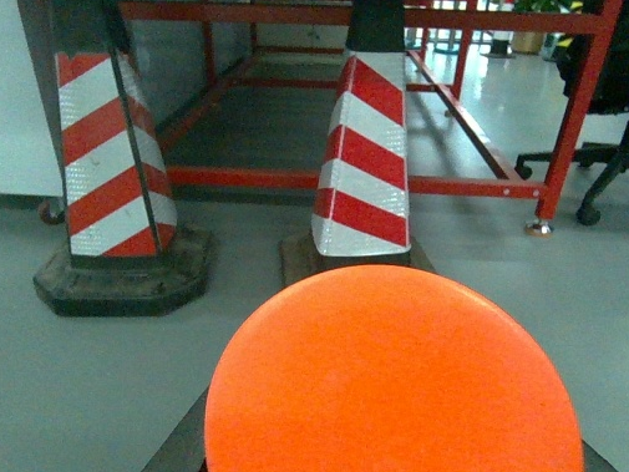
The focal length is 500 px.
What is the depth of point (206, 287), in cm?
117.6
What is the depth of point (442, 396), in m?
0.063
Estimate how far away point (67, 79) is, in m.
0.911
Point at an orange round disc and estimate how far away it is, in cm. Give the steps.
Location: (390, 421)
Edge pixels: (207, 412), (573, 412)
Size in the image = 573 - 207 = 366 px
True size: about 4.8 cm
Distance from the camera = focal length * true size / size in the image = 500 * 4.8 / 366 = 6.6 cm
